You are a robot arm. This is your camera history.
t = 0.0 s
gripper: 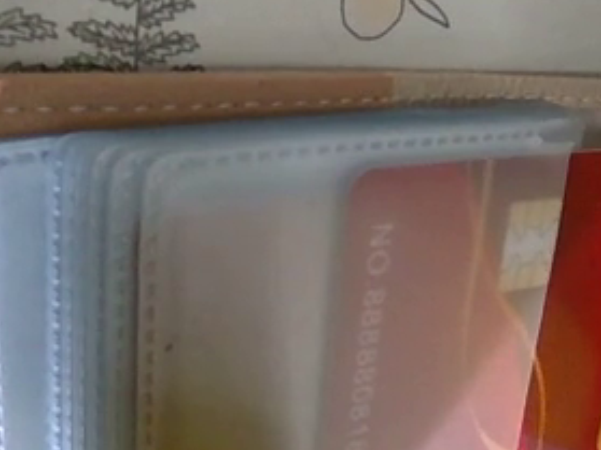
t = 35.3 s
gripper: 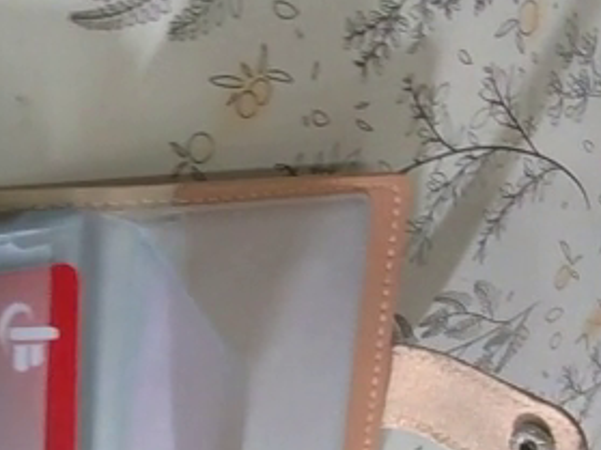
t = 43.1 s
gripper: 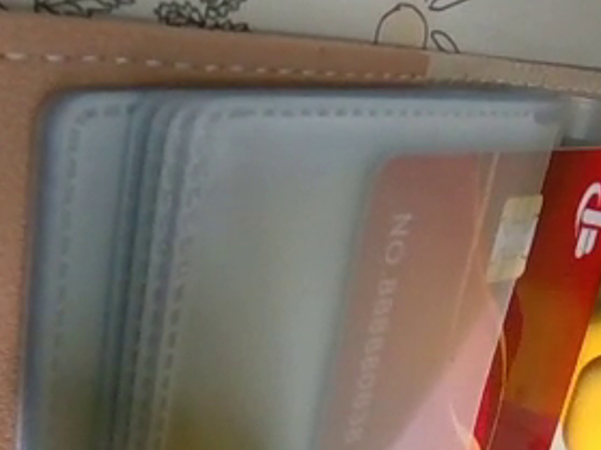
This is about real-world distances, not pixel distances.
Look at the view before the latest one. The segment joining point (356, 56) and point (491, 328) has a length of 10.4 centimetres.
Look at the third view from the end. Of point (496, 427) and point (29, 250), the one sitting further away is point (496, 427).
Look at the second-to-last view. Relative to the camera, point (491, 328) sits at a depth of 24.4 centimetres.
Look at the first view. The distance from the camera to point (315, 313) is 8.4 centimetres.
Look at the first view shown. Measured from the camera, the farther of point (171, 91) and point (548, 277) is point (548, 277).
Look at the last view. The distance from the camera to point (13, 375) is 7.0 centimetres.
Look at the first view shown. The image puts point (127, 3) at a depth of 7.8 centimetres.
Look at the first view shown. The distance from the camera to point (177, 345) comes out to 7.6 centimetres.
